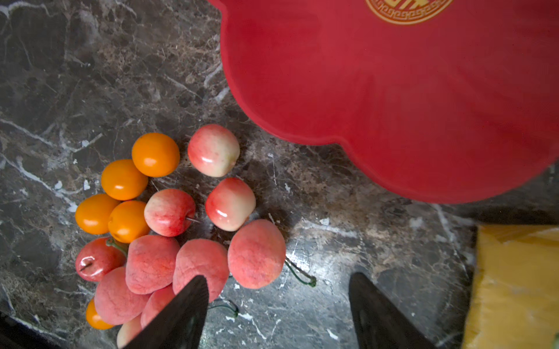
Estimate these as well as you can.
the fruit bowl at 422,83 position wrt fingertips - Right 91 millimetres, up 80 millimetres, forward 75 millimetres
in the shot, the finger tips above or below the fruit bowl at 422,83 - Below
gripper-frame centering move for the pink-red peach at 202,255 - Left 55 millimetres, down 23 millimetres
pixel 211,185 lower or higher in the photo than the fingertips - Higher
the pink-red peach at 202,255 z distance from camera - 139 millimetres
